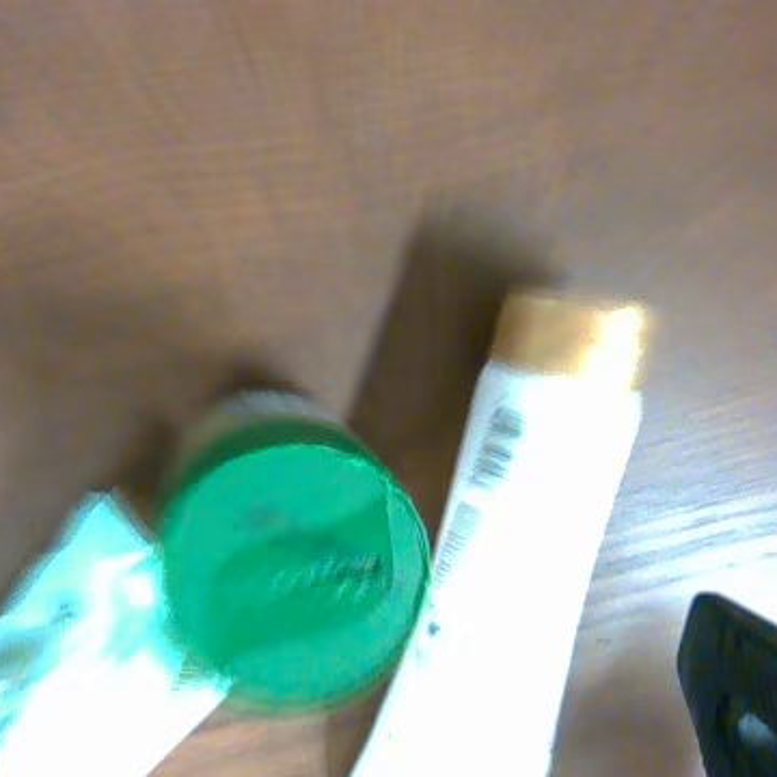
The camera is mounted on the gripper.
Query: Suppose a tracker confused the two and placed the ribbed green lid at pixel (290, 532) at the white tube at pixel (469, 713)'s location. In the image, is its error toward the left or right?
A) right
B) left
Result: A
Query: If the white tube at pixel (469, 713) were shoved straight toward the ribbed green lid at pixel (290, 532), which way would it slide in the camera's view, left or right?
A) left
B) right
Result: A
